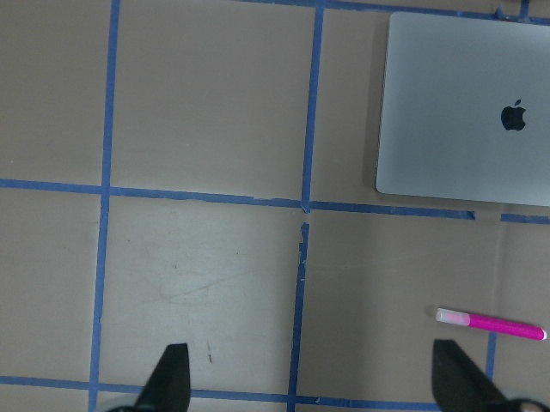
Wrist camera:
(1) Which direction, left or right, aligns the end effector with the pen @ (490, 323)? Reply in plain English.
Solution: For alignment with the pen @ (490, 323), the direction of travel is right.
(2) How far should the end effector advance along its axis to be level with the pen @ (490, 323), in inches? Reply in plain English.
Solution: Along the gripper's pointing direction, the pen @ (490, 323) lies ahead of the fingertips by 12.0 inches.
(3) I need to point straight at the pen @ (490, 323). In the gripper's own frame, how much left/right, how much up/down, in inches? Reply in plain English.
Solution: The sideways and vertical offset from the gripper's axis to the pen @ (490, 323) is 9.6 inches to the right and 4.5 inches down.
